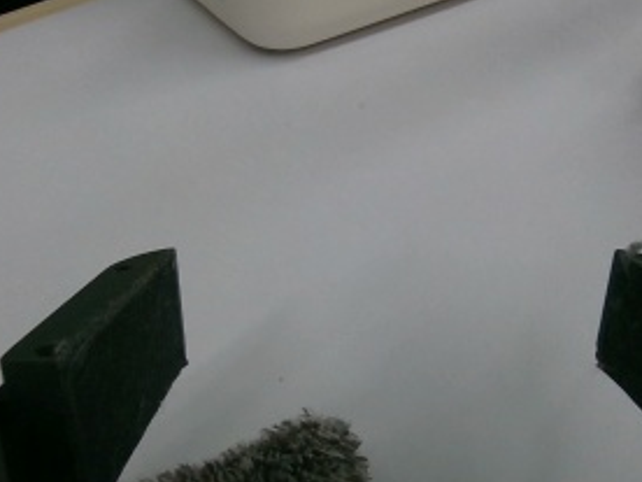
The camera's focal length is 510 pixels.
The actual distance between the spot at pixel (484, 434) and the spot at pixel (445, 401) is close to 0.014 m.
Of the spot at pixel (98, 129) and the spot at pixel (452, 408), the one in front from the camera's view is the spot at pixel (452, 408).
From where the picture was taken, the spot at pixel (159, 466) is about 0.141 m away.
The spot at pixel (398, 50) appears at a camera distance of 0.287 m.
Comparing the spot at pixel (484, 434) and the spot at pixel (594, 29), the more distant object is the spot at pixel (594, 29).
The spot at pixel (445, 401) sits 0.144 m from the camera.
